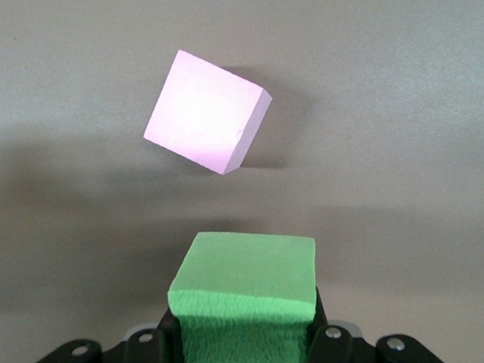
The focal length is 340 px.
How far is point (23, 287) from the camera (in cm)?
31.3
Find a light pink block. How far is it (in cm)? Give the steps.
Pixel: (209, 112)
Edges: (186, 157), (226, 71)
Apparent size = sqrt((226 - 186)^2 + (157 - 71)^2) = 95 px
Actual size ≈ 5.9 cm
Depth = focal length * actual size / apparent size = 340 * 5.9 / 95 = 21.1 cm
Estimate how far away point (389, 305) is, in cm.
27.7
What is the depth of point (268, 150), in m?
0.273
